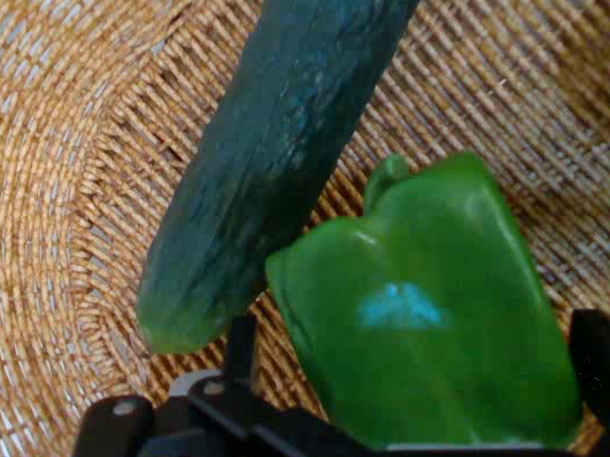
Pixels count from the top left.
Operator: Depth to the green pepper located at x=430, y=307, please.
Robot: 16.3 cm.
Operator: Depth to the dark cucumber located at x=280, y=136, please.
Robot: 19.0 cm.
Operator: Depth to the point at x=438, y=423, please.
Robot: 16.2 cm.
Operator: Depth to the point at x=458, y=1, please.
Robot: 22.1 cm.
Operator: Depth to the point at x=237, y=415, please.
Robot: 12.2 cm.
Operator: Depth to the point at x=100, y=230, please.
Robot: 25.3 cm.
